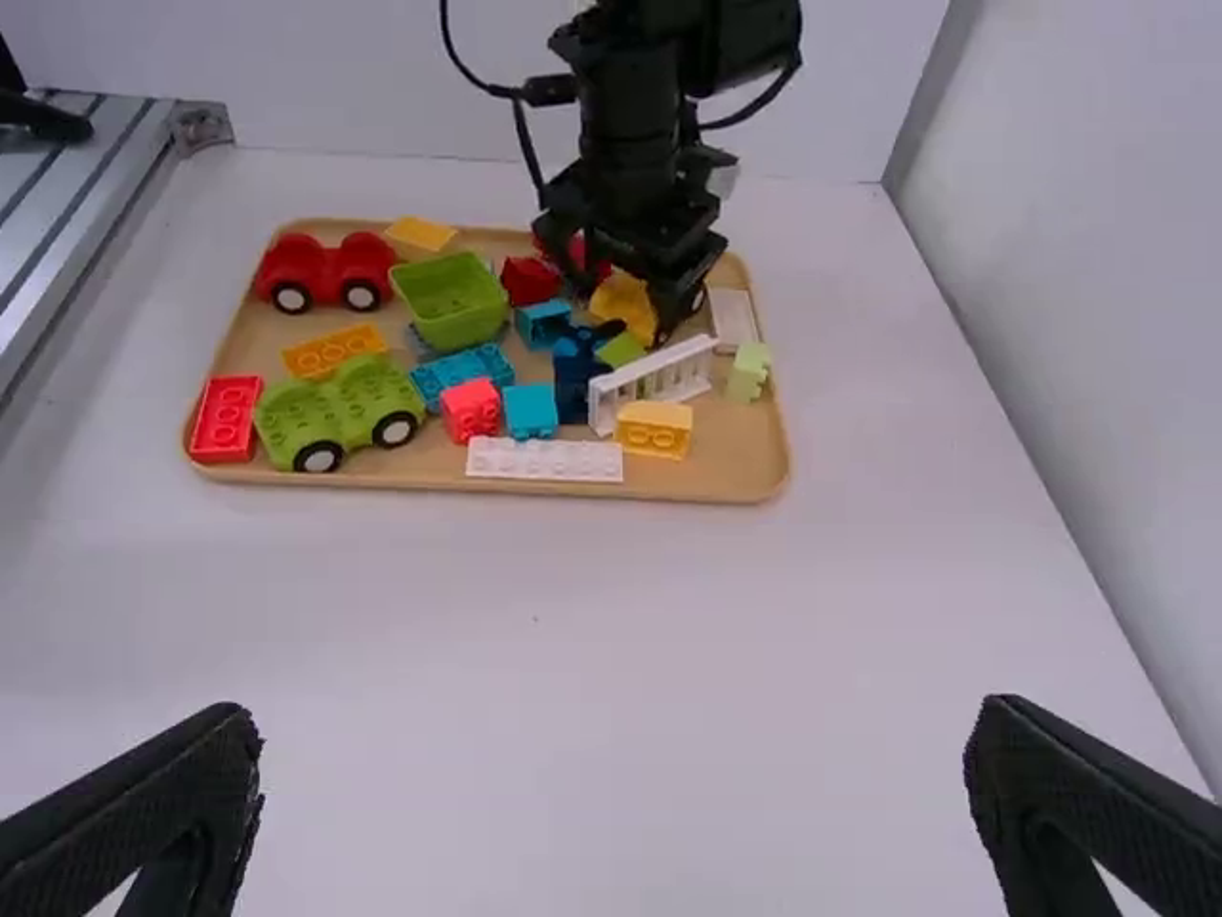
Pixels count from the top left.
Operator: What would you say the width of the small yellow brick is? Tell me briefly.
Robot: The small yellow brick has a width of 1.9 in.
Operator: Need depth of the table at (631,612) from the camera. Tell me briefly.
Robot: The camera depth at the table is 16.4 in.
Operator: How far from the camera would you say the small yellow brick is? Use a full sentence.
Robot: Measured from the camera, the small yellow brick is 18.7 in away.
